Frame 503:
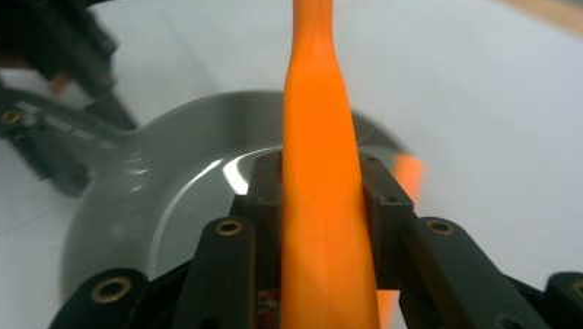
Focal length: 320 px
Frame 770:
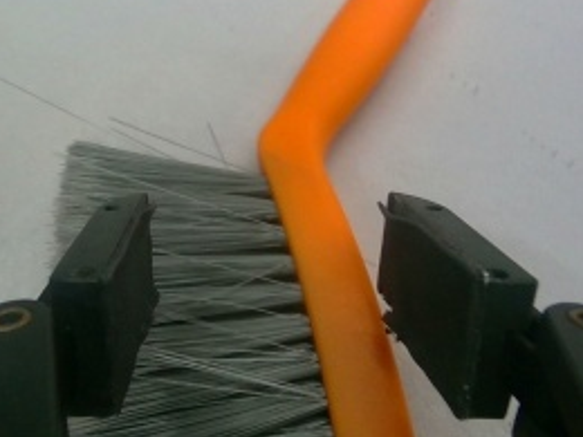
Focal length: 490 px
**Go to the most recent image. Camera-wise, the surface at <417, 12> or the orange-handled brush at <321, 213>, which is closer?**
the orange-handled brush at <321, 213>

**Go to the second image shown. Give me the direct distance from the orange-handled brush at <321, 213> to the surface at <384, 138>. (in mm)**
48 mm

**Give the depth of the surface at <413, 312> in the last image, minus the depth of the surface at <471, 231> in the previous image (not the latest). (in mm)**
-92 mm

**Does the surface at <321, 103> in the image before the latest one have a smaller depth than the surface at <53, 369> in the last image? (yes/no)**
no

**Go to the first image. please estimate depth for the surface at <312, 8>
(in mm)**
128 mm

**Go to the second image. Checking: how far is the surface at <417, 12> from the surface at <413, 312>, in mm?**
119 mm

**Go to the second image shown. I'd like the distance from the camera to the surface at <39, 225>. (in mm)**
144 mm

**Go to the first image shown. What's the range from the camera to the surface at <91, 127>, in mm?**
173 mm

